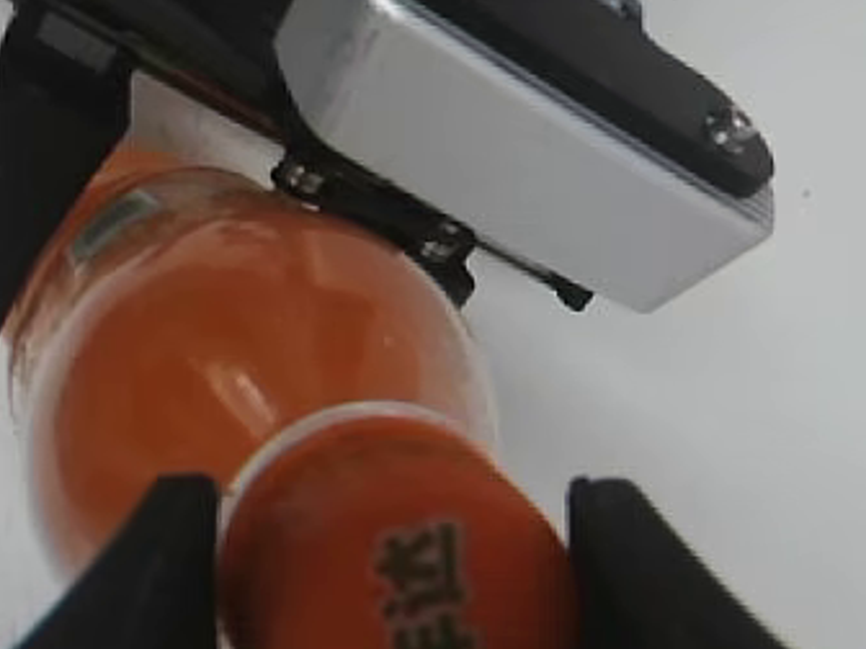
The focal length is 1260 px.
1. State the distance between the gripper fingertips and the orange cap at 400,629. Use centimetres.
1.8
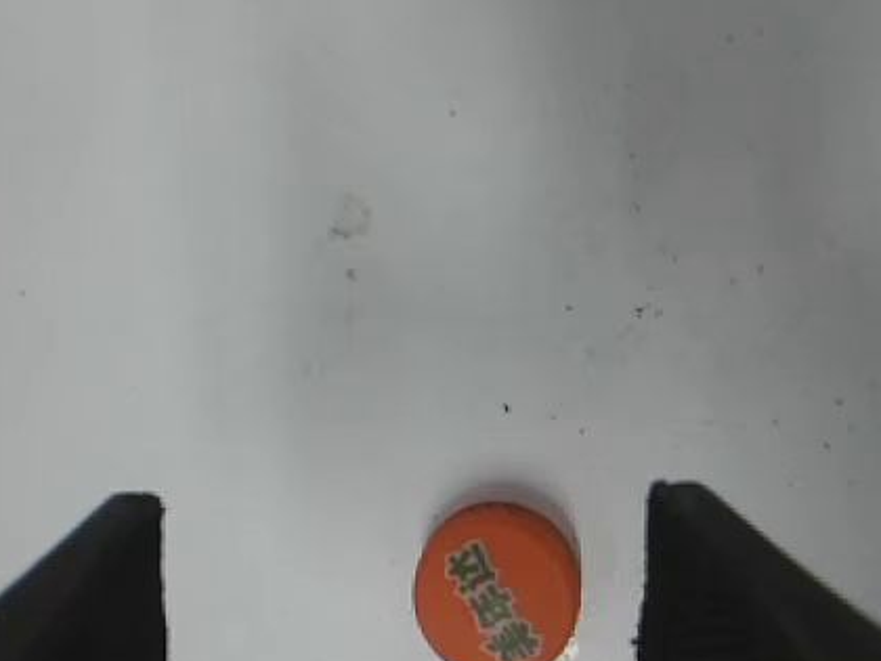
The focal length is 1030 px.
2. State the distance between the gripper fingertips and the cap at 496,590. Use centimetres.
7.1
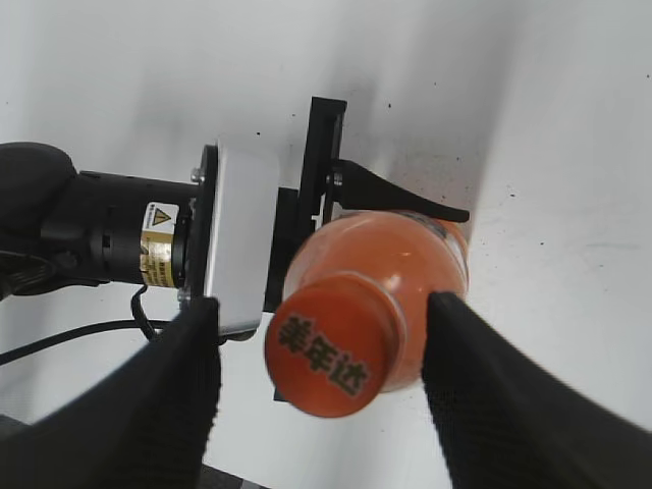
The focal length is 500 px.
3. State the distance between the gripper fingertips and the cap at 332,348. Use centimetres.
1.7
